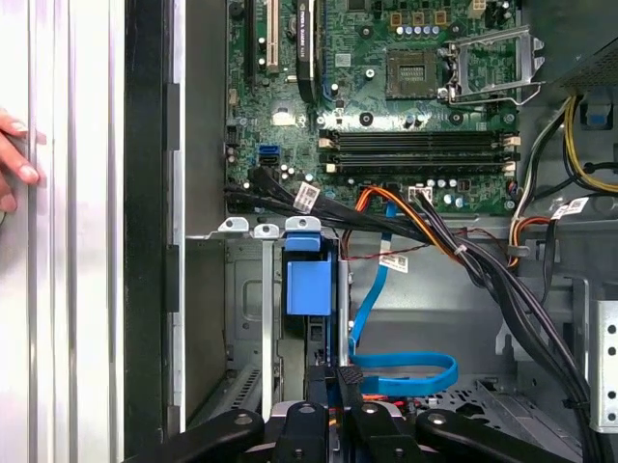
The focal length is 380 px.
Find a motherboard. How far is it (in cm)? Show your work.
Pixel: (342, 86)
Edges: (227, 107), (516, 107)
Apparent size = 516 - 227 = 289 px
True size ≈ 24.5 cm
Depth = focal length * true size / apparent size = 380 * 24.5 / 289 = 32.2 cm
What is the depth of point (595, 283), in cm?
22.6
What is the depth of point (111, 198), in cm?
36.0
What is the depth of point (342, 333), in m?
0.197
